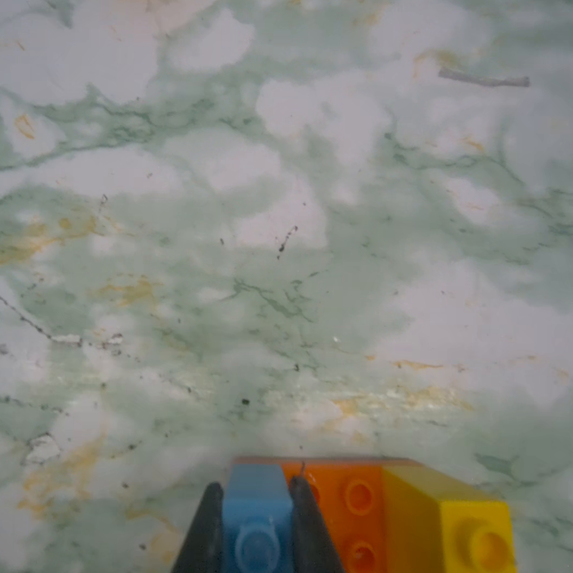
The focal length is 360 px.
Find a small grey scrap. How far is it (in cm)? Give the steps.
Position in the image: (483, 81)
Edges: (438, 74), (530, 84)
Apparent size = √((530 − 438)² + (84 − 74)²) = 93 px
Physical size ≈ 4.3 cm
Distance from the camera = focal length × physical size / apparent size = 360 × 4.3 / 93 = 16.6 cm
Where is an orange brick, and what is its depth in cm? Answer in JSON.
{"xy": [349, 519], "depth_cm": 11.0}
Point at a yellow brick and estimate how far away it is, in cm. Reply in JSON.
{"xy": [478, 553], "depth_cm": 7.8}
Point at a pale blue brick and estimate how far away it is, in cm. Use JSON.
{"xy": [257, 541], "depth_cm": 7.0}
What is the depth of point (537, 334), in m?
0.141
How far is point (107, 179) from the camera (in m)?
0.148
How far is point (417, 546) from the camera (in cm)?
9.0
